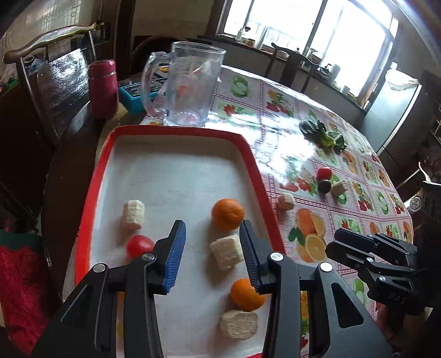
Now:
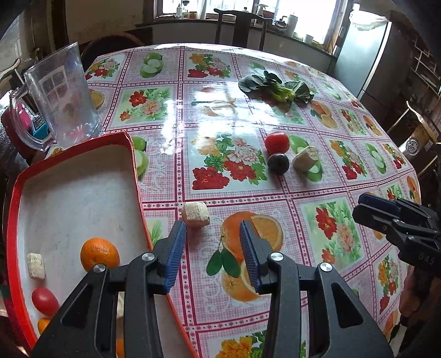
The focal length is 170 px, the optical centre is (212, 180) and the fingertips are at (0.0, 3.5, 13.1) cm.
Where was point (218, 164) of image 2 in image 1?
[291, 177]
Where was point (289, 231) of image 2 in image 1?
[328, 227]
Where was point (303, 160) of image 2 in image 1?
[336, 188]
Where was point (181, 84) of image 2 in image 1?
[262, 112]
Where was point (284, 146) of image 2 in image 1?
[329, 176]
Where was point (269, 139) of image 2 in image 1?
[320, 169]
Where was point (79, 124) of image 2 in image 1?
[186, 110]
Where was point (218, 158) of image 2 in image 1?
[291, 173]
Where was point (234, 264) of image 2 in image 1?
[302, 238]
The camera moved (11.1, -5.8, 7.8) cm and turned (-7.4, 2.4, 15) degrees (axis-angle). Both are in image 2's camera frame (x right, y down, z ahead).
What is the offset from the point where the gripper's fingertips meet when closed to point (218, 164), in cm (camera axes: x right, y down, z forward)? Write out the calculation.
In image 1: (291, 177)
Lens distortion: too large to triangulate
Estimated depth ≈ 20.1 cm
Right of the camera = (x − centre x) × depth ÷ focal length = (218 − 212) × 20.1 ÷ 170 = 0.7 cm
Down from the camera = (y − centre y) × depth ÷ focal length = (164 − 180) × 20.1 ÷ 170 = -1.9 cm
From the fingertips = (right, down, depth) − fingertips = (0.7, -1.9, 20.1) − (0.0, 3.5, 13.1) = (0.7, -5.4, 7.0) cm
If I closed now, would that point be between the fingertips? no
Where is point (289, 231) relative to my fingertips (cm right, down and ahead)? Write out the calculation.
In image 1: (328, 227)
Lens distortion: large, but it has little effect on this depth
Corrected for the turn = (328, 227) rotated by (7.4, -2.4, -15) degrees = (321, 174)
Disparity in y = 174 − 231 = -57 px
Pixels from centre = 174 − 180 = -6 px
Depth = (focal length × move down − pixels from centre × move ahead) ÷ disparity = (170 × (-5.8) − (-6) × 7.8) ÷ (-57) = (-986 − (-46.8)) ÷ (-57) = -939.2 ÷ (-57) = 16.5 cm
Right of the camera ≈ 8.3 cm
Down from the camera ≈ 5.5 cm
From the fingertips = (right, down, depth) − fingertips = (8.3, 5.5, 16.5) − (0.0, 3.5, 13.1) = (8.3, 2.0, 3.4) cm
If I closed now, would that point be between the fingertips? no
